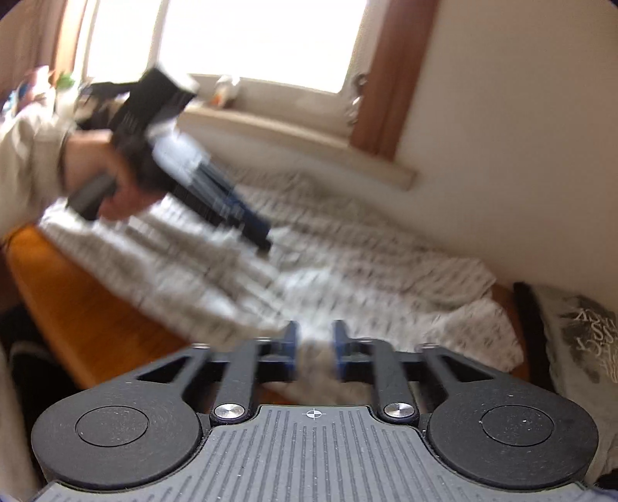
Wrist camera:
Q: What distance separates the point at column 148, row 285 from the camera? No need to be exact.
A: 23cm
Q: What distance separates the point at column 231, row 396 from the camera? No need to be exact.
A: 6cm
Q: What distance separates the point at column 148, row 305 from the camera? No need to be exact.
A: 21cm
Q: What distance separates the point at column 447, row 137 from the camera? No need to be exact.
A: 36cm
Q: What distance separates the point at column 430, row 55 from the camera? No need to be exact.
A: 31cm
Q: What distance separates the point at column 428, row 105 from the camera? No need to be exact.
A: 35cm
